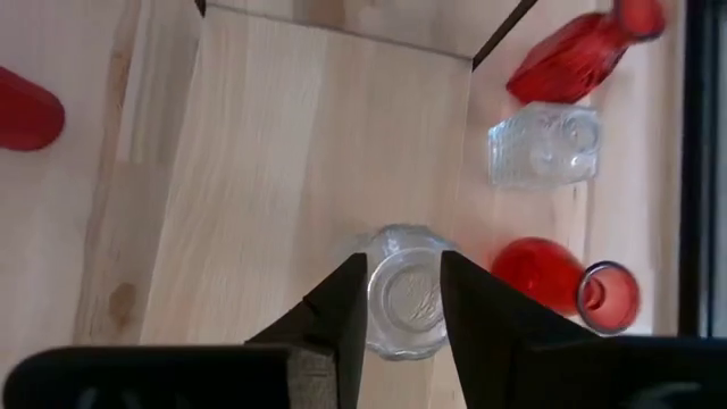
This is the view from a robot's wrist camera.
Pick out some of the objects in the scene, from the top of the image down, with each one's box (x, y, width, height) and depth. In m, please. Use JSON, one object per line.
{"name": "red glass vase", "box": [507, 0, 159, 105], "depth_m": 0.265}
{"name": "red cup", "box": [0, 67, 65, 84], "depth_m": 0.252}
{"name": "clear glass jar", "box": [488, 102, 112, 87], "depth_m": 0.252}
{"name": "red glass vase", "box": [491, 237, 150, 97], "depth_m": 0.219}

